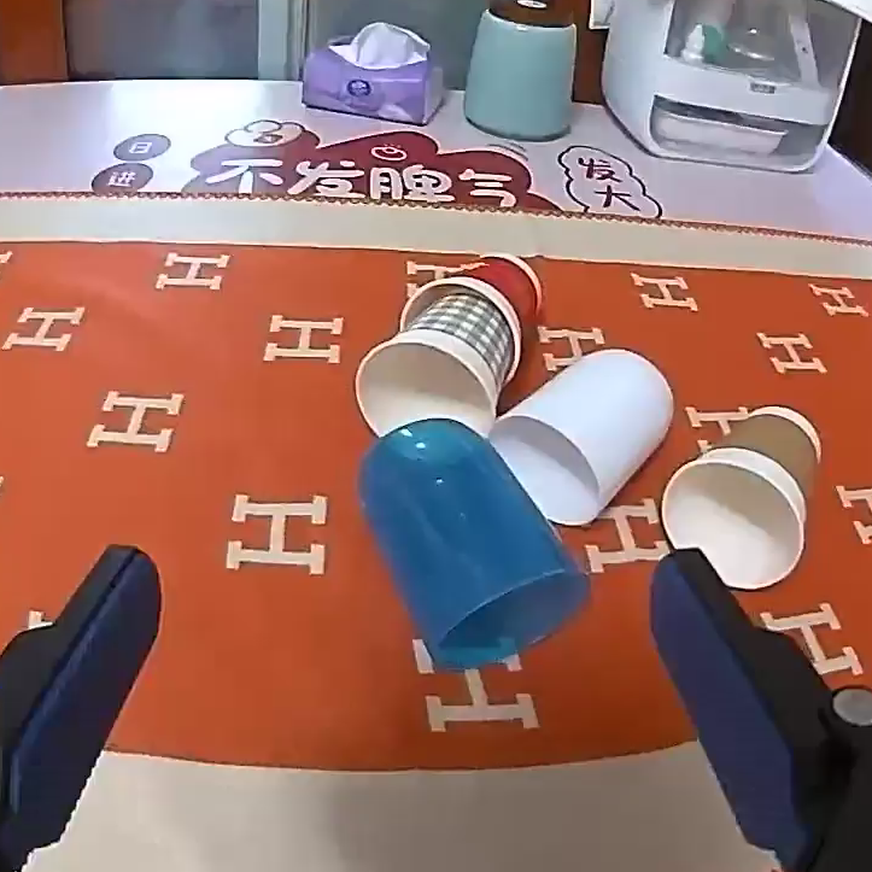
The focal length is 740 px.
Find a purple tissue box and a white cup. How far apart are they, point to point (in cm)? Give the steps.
Purple tissue box: at (410, 92), depth ≈ 72.0 cm
White cup: at (597, 419), depth ≈ 34.3 cm
Gap across the image ≈ 30.4 cm
Depth gap = 72.0 - 34.3 = 37.7 cm
Distance = √(gap across the image² + depth gap²) = √(30.4² + 37.7²) = 48.4 cm
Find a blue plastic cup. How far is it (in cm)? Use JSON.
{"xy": [484, 577], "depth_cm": 26.4}
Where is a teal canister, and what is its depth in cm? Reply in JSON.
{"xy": [518, 75], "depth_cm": 69.3}
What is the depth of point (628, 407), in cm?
35.8
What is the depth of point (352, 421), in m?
0.403
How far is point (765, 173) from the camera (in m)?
0.748
